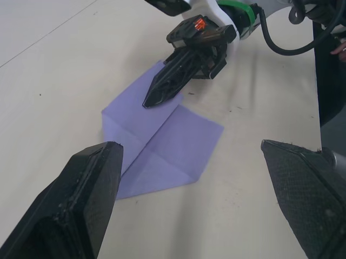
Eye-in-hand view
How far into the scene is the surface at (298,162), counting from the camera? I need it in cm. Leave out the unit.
7.2

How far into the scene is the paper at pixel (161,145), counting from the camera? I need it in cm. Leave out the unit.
21.5

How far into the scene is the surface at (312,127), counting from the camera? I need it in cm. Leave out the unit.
25.7

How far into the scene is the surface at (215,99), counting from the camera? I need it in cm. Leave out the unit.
26.7

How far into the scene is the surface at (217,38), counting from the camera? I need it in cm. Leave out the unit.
19.6

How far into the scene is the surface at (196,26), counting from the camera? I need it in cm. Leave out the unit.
20.4

